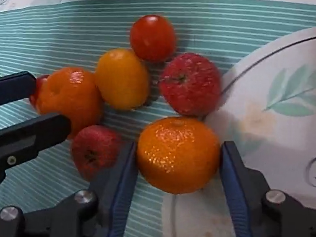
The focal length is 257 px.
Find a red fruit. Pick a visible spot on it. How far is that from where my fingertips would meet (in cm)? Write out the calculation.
Where the fingertips would meet: at (180, 151), depth ≈ 12.9 cm
Red fruit: at (190, 83), depth ≈ 12.4 cm
Ahead = object depth - fingertip depth = 12.4 - 12.9 = -0.5 cm
Right of the fingertips ≈ 0.5 cm
Down from the fingertips ≈ -3.6 cm
Total distance = sqrt(ahead^2 + right^2 + down^2) = sqrt((-0.5)^2 + 0.5^2 + (-3.6)^2) = 3.7 cm
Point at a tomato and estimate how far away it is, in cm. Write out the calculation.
Position in the image: (152, 37)
Opposite edges: (147, 14), (157, 64)
Size in pixels = sqrt((157 - 147)^2 + (64 - 14)^2) = 51 px
True size ≈ 3.0 cm
Distance = focal length * true size / size in pixels = 257 * 3.0 / 51 = 15.1 cm
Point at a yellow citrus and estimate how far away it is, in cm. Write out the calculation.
Position in the image: (122, 83)
Opposite edges: (110, 50), (136, 108)
Size in pixels = sqrt((136 - 110)^2 + (108 - 50)^2) = 64 px
True size ≈ 3.7 cm
Distance = focal length * true size / size in pixels = 257 * 3.7 / 64 = 14.9 cm
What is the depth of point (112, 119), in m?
0.162
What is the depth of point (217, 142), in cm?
11.5
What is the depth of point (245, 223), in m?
0.072
